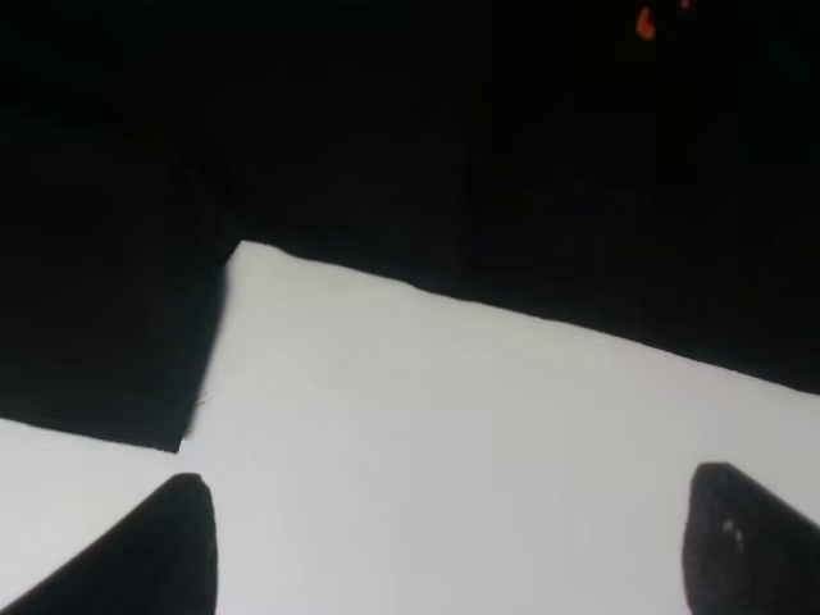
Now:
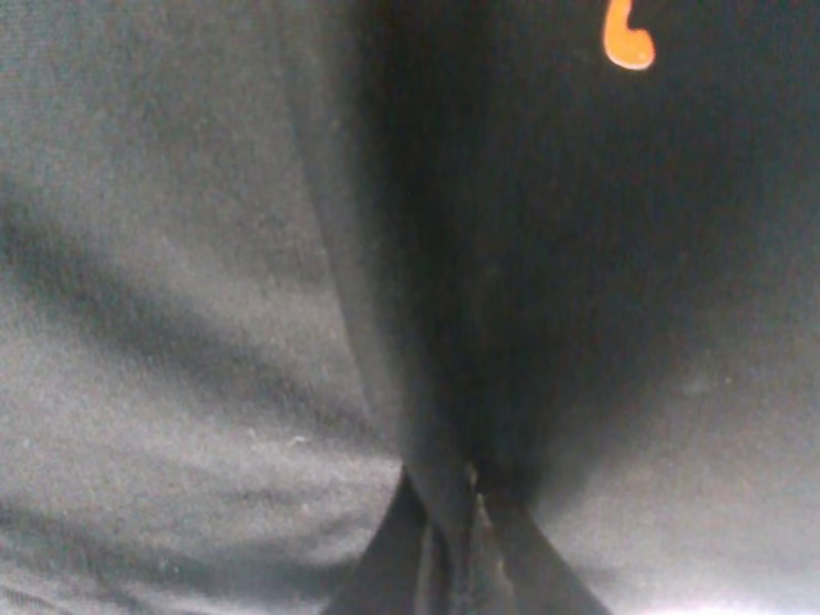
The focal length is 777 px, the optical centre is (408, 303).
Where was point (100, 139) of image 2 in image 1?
out of view
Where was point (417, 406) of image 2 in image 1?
[485, 160]
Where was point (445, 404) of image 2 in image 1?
[499, 162]
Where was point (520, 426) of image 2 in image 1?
[530, 183]
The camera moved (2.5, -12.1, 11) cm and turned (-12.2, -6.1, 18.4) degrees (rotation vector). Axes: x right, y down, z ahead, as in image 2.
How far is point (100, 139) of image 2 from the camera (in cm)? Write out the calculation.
In image 1: out of view, so can't triangulate
Estimated depth ≈ 10.6 cm
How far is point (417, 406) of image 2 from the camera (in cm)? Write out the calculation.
In image 1: (485, 160)
Lens distortion: small
With the camera's turn undone = (485, 160) rotated by (12.2, 6.1, -18.4) degrees = (495, -54)
Parallax in y = -54 − 406 = -460 px
Pixels from centre = -54 − 303 = -357 px
Depth = (focal length × move down − pixels from centre × move ahead) / parallax = (777 × (-12.1) − (-357) × 11) / (-460) = (-9401.7 − (-3927)) / (-460) = -5474.7 / (-460) = 11.9 cm
